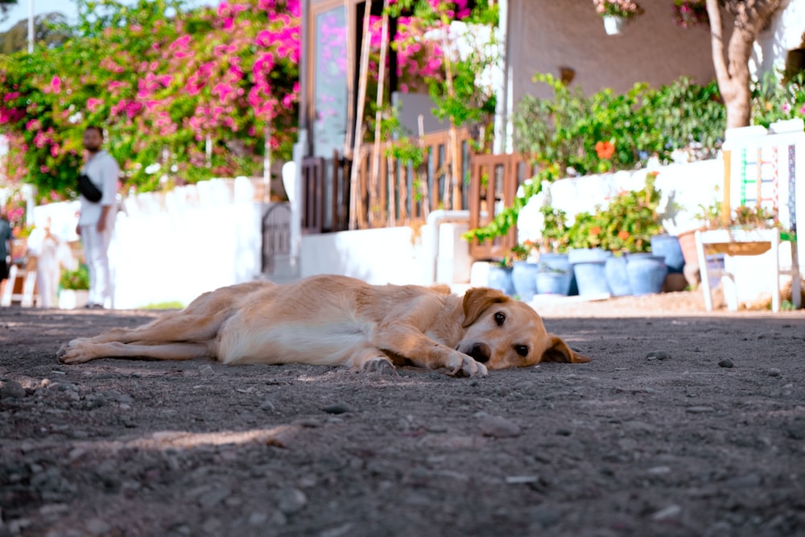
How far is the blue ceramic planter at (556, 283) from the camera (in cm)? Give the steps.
Edge pixels: (535, 279), (572, 279)
Real size ≈ 38.6 cm
Size in the image = 572 - 535 = 37 px
Focal length ≈ 920 px
Depth = focal length * real size / size in the image = 920 * 38.6 / 37 = 959.8 cm
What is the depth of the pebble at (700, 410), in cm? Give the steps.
Edge pixels: (685, 410), (713, 408)
Real size ≈ 8.6 cm
Size in the image = sqrt((713 - 685)^2 + (410 - 408)^2) = 28 px
Depth = focal length * real size / size in the image = 920 * 8.6 / 28 = 282.6 cm
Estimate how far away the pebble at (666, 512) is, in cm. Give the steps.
Edge pixels: (651, 518), (681, 508)
Real size ≈ 6.0 cm
Size in the image = sqrt((681 - 651)^2 + (518 - 508)^2) = 32 px
Depth = focal length * real size / size in the image = 920 * 6.0 / 32 = 172.5 cm
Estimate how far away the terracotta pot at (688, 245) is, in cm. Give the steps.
Edge pixels: (686, 231), (689, 264)
Real size ≈ 33.3 cm
Size in the image = sqrt((689 - 686)^2 + (264 - 231)^2) = 33 px
Depth = focal length * real size / size in the image = 920 * 33.3 / 33 = 928.4 cm
